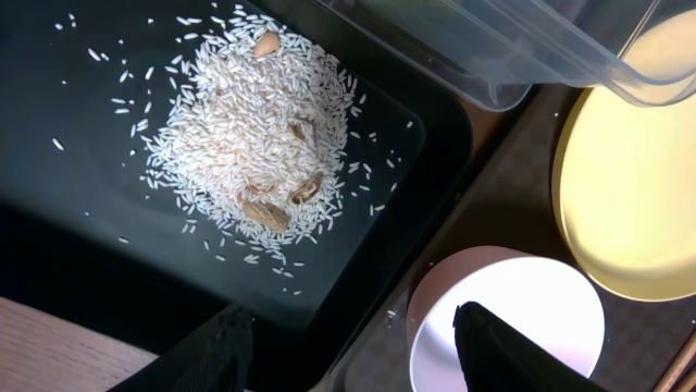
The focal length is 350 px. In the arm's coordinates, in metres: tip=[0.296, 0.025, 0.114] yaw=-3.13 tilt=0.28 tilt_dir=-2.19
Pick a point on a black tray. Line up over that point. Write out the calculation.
Black tray: at (141, 289)
Going straight down, the gripper lands at: (316, 207)
Offset right in the image ~ -0.103 m
Offset up in the image ~ -0.046 m
Image right, in the arm's axes = (cos(yaw), sin(yaw)) = (cos(-3.13), sin(-3.13)) = (-1.000, -0.012)
Image up, in the arm's axes = (-sin(yaw), cos(yaw)) = (0.012, -1.000)
Move = offset right * image right + offset up * image up = -0.103 * (-1.000, -0.012) + (-0.046) * (0.012, -1.000) = (0.102, 0.047) m
Target = tip + move = (0.296, 0.025) + (0.102, 0.047) = (0.398, 0.072) m
Length of the move = sqrt(0.102**2 + 0.047**2) = 0.112 m
Lined up already (within 0.02 m)? 0.112 >= 0.02, so no
